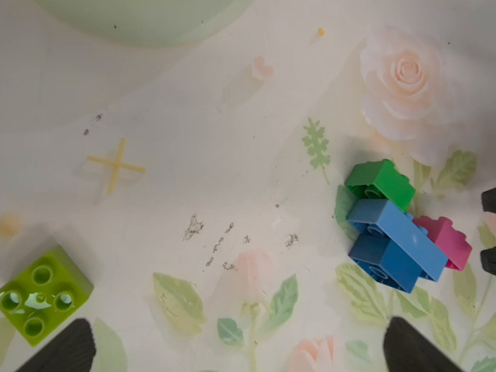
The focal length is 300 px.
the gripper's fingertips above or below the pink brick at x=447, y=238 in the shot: Below
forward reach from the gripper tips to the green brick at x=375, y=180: 122 mm
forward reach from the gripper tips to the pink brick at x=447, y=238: 111 mm
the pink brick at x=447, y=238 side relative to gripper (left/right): Right
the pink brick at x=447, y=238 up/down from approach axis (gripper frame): 56 mm down
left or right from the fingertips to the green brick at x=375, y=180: Right
